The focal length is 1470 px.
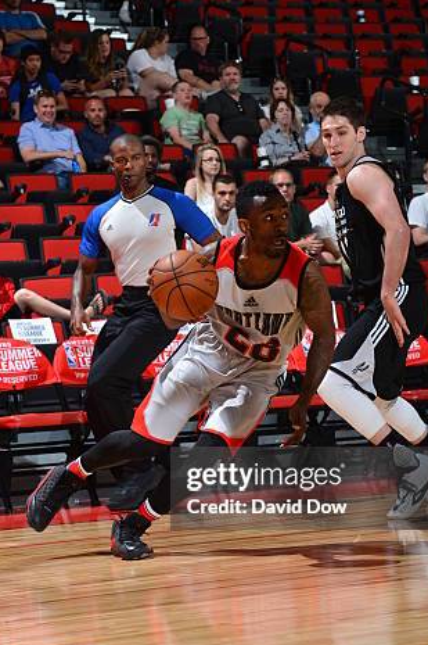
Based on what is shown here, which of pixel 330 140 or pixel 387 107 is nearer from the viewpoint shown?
pixel 330 140

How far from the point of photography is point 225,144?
39.6 feet

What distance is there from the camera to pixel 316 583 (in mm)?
4845

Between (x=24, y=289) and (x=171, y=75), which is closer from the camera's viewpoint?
(x=24, y=289)

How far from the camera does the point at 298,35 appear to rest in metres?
15.6

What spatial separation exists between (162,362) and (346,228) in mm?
2269

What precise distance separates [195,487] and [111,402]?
106cm

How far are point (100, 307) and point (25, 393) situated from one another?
1.99 metres

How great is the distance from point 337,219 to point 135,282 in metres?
0.90

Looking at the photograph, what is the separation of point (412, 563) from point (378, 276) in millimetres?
1438

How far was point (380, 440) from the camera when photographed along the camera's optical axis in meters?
6.21

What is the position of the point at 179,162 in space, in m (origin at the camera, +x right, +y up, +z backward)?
(-0.27, 1.23, -11.30)

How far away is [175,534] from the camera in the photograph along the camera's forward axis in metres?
6.33

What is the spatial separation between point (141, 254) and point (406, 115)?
8121 mm

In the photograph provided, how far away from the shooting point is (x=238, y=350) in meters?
5.41

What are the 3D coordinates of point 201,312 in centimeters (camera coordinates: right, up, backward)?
(-4, 3, -515)

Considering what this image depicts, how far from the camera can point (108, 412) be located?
6.15 m

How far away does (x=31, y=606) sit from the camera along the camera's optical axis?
4.61m

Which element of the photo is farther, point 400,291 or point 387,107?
point 387,107

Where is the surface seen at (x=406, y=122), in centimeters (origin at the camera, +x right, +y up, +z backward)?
(181, 187, -1378)

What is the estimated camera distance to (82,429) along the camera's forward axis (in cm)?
793

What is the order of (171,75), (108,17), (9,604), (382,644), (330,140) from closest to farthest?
1. (382,644)
2. (9,604)
3. (330,140)
4. (171,75)
5. (108,17)

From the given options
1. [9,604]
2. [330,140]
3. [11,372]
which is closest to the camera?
[9,604]
